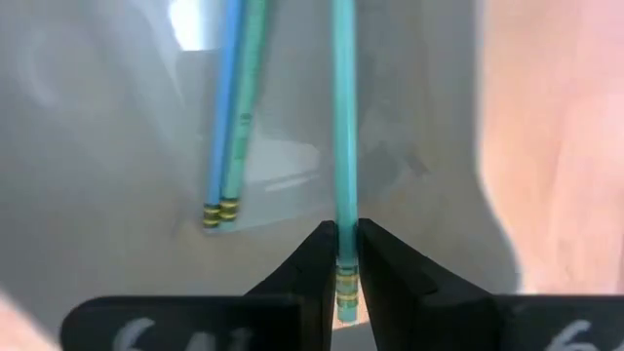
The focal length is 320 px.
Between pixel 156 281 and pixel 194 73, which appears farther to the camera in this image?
pixel 156 281

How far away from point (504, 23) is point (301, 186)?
0.116m

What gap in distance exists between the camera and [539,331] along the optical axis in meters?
0.036

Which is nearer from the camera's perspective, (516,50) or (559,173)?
(516,50)

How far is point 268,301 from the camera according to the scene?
0.035 metres

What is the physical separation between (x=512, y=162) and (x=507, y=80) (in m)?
0.045

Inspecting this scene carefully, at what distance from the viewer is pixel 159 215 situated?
164 millimetres

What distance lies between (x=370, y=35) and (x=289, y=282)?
10.9cm

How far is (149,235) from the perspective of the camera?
6.69 inches

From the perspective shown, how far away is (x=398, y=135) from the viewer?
0.505 feet

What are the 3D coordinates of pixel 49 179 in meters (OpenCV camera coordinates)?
(-0.130, 0.000, 0.153)

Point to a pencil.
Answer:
(342,146)

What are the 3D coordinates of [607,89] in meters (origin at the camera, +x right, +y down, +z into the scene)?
(0.140, -0.043, 0.150)

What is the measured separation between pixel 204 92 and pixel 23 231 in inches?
5.04

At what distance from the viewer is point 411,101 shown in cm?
14.7

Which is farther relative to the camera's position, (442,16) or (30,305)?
(30,305)

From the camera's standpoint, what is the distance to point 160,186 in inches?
6.15

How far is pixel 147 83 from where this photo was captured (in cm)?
13.4
